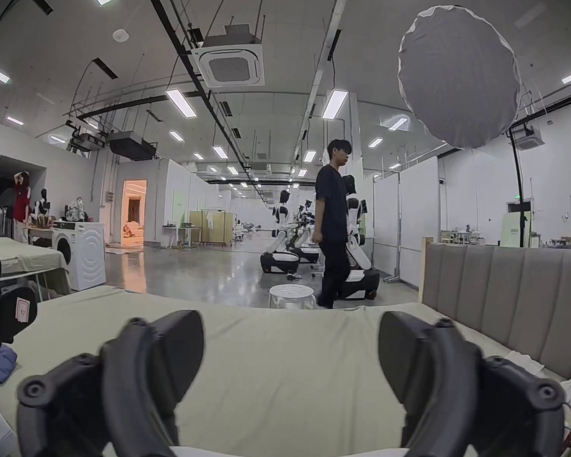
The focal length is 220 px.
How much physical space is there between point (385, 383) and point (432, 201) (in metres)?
2.532

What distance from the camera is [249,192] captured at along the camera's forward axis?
8.241 meters

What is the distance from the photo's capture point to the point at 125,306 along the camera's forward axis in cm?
84.7

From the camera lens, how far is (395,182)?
323.6 cm

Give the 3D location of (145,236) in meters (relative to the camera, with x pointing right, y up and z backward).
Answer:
(-4.792, -0.312, -6.448)

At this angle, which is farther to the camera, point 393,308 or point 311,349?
point 393,308

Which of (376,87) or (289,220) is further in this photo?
(376,87)

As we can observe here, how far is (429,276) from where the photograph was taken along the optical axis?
0.976 meters

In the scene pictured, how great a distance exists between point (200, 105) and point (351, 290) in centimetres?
711.6

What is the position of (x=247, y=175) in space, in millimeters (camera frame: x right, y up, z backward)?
(-1522, 2096, -8368)

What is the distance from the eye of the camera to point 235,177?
838.4cm

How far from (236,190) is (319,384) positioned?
8.257 meters

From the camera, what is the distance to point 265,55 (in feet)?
14.352

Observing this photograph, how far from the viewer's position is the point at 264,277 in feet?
12.452

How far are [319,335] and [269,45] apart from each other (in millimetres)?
5893

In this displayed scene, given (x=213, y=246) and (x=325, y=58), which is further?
(x=213, y=246)

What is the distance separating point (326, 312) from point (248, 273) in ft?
10.560

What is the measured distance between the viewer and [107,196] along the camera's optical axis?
233.82 inches

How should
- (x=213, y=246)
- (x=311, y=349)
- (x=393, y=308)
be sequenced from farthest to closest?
(x=213, y=246) → (x=393, y=308) → (x=311, y=349)

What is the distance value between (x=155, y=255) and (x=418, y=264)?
6005mm

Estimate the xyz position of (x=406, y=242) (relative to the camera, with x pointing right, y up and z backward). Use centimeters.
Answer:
(182.3, -23.1, -293.3)

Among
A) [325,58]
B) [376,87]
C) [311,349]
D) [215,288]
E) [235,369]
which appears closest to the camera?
[235,369]

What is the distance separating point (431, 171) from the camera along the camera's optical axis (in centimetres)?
227.4
